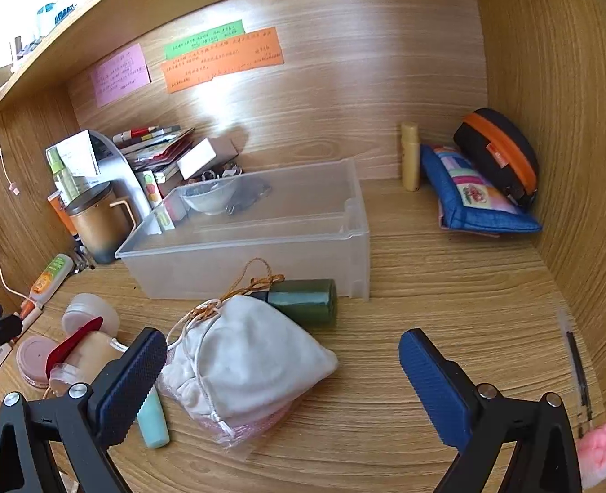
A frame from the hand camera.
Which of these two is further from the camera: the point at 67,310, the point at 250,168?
the point at 250,168

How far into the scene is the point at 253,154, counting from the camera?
45.5 centimetres

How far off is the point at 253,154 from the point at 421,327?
37.8 centimetres

